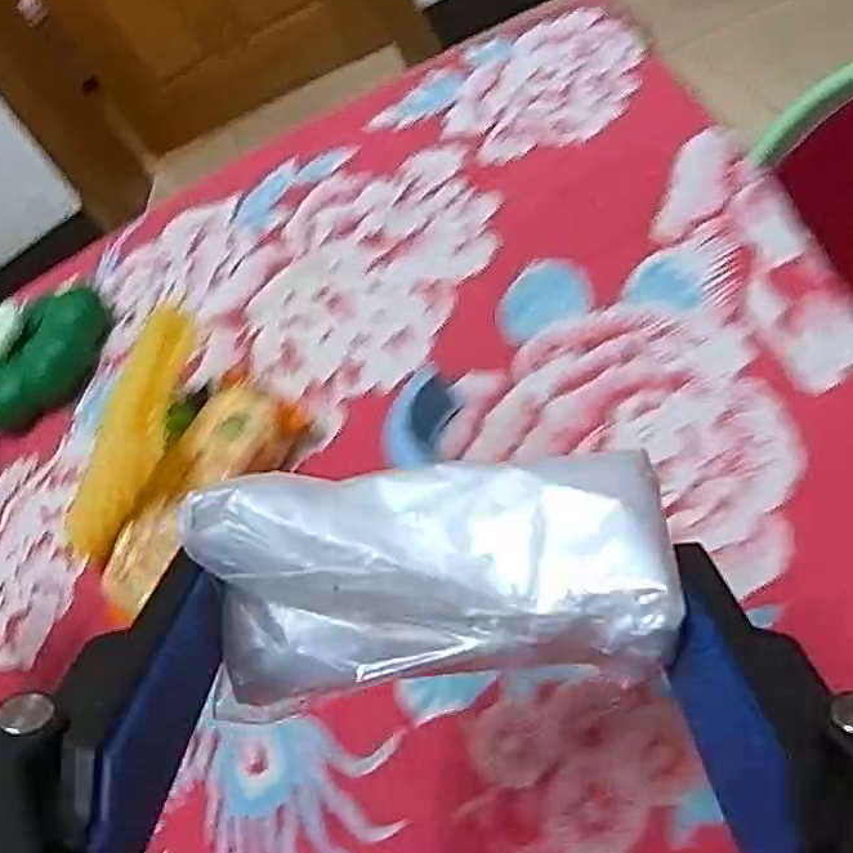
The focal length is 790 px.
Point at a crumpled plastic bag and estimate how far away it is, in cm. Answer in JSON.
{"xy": [436, 570], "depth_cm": 10.5}
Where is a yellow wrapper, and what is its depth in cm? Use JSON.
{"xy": [146, 428], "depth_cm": 25.0}
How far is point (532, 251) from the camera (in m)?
0.29
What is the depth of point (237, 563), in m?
0.11
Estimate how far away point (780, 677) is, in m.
0.08
